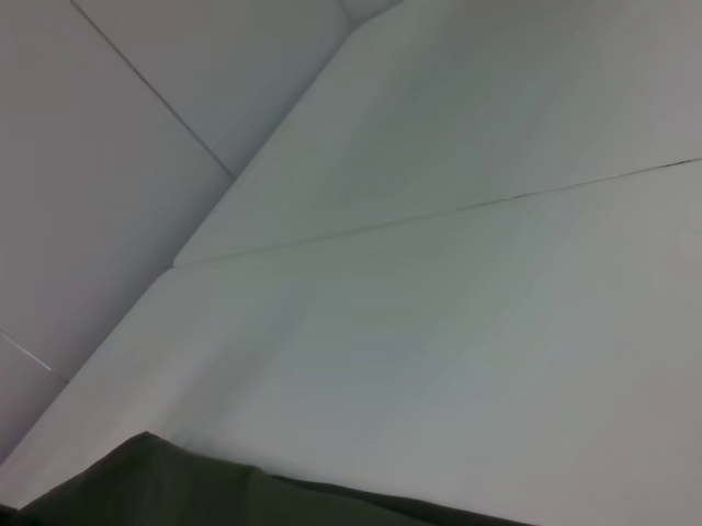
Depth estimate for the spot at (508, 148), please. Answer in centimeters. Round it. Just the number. 56
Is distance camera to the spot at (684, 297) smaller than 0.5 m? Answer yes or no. Yes
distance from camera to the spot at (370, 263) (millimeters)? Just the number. 570
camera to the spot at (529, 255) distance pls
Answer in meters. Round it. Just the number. 0.44
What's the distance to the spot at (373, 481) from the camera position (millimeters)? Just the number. 385
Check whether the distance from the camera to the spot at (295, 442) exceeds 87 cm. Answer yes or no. No
